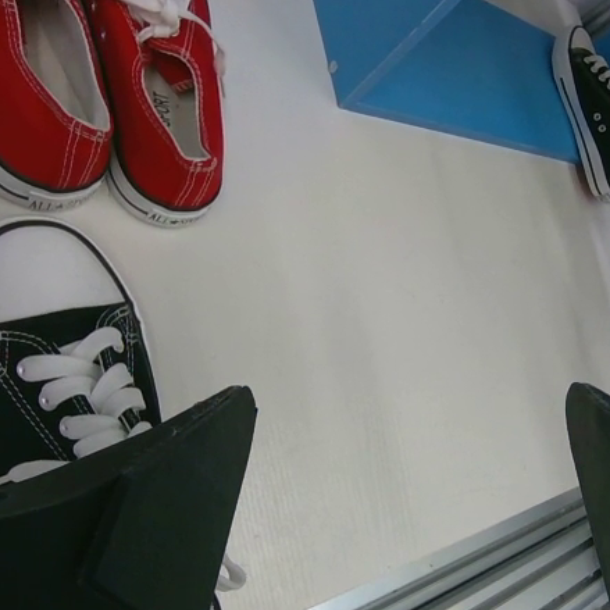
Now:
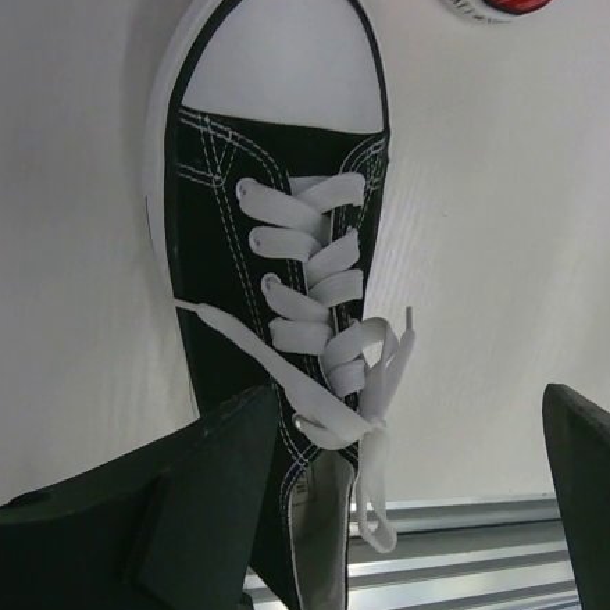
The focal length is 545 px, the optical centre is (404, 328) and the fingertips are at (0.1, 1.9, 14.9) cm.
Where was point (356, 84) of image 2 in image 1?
[89, 275]
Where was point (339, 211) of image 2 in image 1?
[105, 354]
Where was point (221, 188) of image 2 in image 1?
[5, 376]
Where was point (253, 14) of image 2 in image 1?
out of view
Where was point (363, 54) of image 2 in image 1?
[87, 257]
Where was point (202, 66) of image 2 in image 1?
out of view
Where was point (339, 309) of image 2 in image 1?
[126, 414]
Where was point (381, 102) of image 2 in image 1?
[115, 283]
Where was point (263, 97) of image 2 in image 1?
[20, 304]
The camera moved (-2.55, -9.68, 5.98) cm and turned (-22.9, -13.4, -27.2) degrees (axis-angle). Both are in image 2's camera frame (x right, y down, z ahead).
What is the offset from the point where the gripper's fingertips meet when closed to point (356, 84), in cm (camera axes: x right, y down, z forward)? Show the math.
In image 1: (89, 275)
Lens distortion: small
Without the rotation = (89, 275) rotated by (22.9, 13.4, 27.2) degrees = (314, -70)
Shift in y = -70 − 84 = -154 px
Pixels from centre = -70 − 328 = -398 px
Depth = (focal length × move down − pixels from centre × move ahead) ÷ shift = (545 × (-9.68) − (-398) × 5.98) ÷ (-154) = (-5275.6 − (-2380.04)) ÷ (-154) = -2895.56 ÷ (-154) = 18.8 cm
Right of the camera = (x − centre x) × depth ÷ focal length = (356 − 404) × 18.8 ÷ 545 = -1.7 cm
Down from the camera = (y − centre y) × depth ÷ focal length = (84 − 328) × 18.8 ÷ 545 = -8.4 cm
From the fingertips = (right, down, depth) − fingertips = (-1.7, -8.4, 18.8) − (0.1, 1.9, 14.9) = (-1.8, -10.3, 3.9) cm
Is that point where the fingertips would close? no
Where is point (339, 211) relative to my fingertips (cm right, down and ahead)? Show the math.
In image 1: (105, 354)
Lens distortion: small
Without the rotation = (105, 354) rotated by (22.9, 13.4, 27.2) degrees = (302, 27)
Shift in y = 27 − 211 = -184 px
Pixels from centre = 27 − 328 = -301 px
Depth = (focal length × move down − pixels from centre × move ahead) ÷ shift = (545 × (-9.68) − (-301) × 5.98) ÷ (-184) = (-5275.6 − (-1799.98)) ÷ (-184) = -3475.62 ÷ (-184) = 18.9 cm
Right of the camera = (x − centre x) × depth ÷ focal length = (339 − 404) × 18.9 ÷ 545 = -2.3 cm
Down from the camera = (y − centre y) × depth ÷ focal length = (211 − 328) × 18.9 ÷ 545 = -4.1 cm
From the fingertips = (right, down, depth) − fingertips = (-2.3, -4.1, 18.9) − (0.1, 1.9, 14.9) = (-2.4, -6.0, 4.0) cm
Is that point where the fingertips would close? no
